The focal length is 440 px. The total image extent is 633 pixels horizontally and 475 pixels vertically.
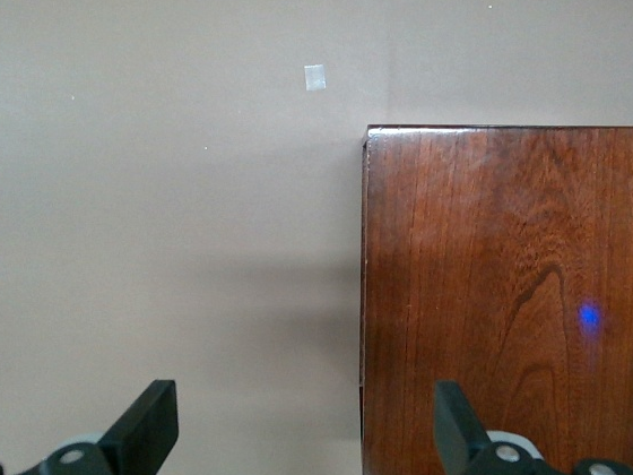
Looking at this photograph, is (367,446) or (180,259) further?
(180,259)

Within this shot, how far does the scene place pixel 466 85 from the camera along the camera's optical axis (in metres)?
0.536

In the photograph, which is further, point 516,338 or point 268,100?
point 268,100

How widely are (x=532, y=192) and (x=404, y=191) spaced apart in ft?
0.345

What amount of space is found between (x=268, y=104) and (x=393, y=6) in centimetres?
19.5

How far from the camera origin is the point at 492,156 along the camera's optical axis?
34.7 cm

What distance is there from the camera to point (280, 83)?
55.2 cm

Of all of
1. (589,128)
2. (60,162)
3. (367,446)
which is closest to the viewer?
(589,128)

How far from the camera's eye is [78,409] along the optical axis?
649mm

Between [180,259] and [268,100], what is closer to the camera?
[268,100]

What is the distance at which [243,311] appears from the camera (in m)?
0.606

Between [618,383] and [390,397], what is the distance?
199 millimetres

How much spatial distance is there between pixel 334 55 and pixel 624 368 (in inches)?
17.83

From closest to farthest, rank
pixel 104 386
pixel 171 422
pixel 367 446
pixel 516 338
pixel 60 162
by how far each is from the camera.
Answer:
pixel 171 422 < pixel 516 338 < pixel 367 446 < pixel 60 162 < pixel 104 386

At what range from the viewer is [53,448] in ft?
2.171

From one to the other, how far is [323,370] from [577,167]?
0.412 metres

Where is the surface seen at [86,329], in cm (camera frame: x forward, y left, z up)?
(62.7, 32.4, -13.0)

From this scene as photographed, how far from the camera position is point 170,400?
149 millimetres

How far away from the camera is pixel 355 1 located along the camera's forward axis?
529mm

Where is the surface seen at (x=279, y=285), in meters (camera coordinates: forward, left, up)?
(0.596, 0.049, -0.065)

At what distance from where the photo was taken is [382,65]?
0.539 m

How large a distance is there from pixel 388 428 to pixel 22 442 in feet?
1.919

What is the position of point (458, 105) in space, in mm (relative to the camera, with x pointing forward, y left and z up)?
(541, -178, 166)
